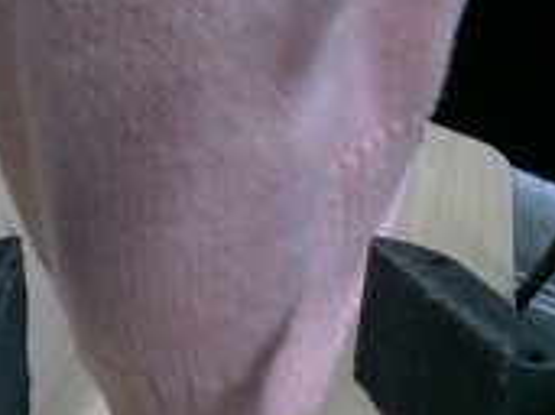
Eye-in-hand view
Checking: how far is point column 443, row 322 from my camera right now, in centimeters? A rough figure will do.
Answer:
Around 9 centimeters.
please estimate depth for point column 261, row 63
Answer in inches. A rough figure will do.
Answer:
It's roughly 4 inches from the lens.
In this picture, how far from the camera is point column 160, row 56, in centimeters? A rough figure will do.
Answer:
Its depth is about 10 centimeters.
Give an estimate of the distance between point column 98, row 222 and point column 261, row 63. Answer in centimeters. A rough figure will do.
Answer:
It comes to 3 centimeters.
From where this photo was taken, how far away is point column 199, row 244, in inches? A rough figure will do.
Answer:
That's 4 inches.
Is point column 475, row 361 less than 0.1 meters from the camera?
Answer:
Yes.
